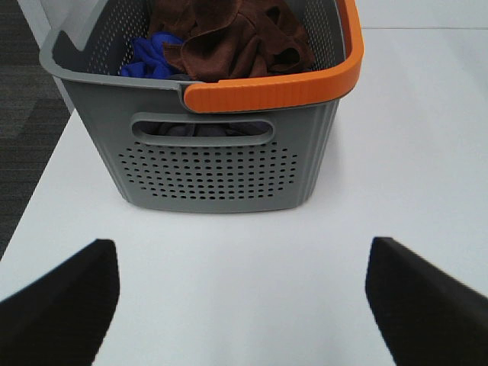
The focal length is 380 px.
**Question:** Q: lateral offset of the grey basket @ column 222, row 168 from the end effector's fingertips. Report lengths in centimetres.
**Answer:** left: 1.6 cm

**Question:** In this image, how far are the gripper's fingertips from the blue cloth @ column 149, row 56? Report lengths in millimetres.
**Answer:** approximately 417 mm

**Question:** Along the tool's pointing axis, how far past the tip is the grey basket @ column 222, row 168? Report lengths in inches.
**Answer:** approximately 9.2 in

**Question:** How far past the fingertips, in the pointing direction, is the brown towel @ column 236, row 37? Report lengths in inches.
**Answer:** approximately 13.3 in

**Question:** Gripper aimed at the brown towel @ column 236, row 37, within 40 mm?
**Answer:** nope

